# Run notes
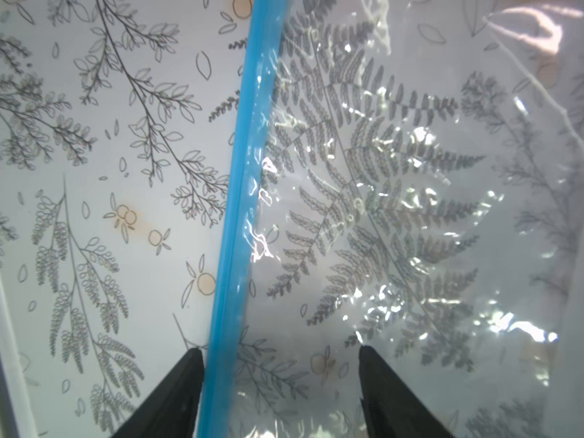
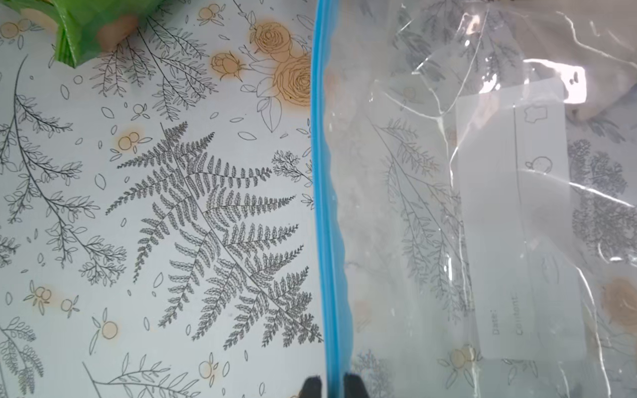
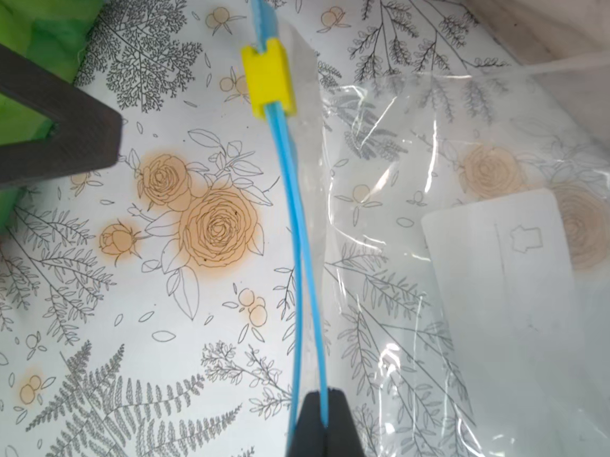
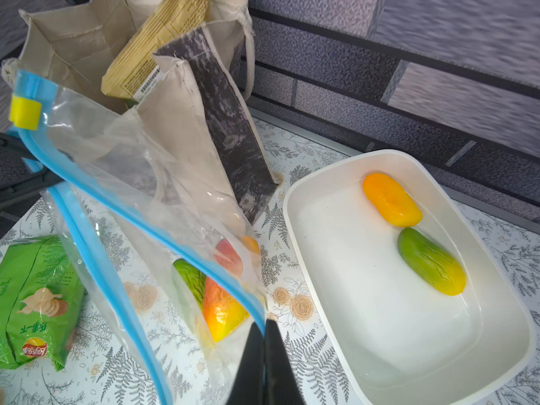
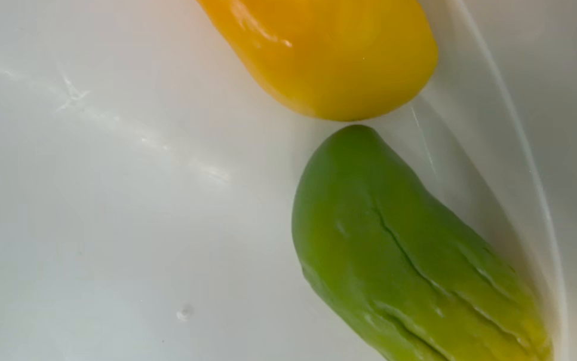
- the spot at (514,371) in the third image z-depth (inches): 6.2
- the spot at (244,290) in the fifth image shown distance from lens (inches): 6.3
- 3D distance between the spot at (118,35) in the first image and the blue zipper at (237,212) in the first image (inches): 3.4
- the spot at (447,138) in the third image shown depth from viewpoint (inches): 7.0
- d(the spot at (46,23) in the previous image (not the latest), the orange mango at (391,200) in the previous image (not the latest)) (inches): 22.3
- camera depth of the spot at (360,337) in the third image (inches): 6.7
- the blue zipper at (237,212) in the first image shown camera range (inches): 4.1
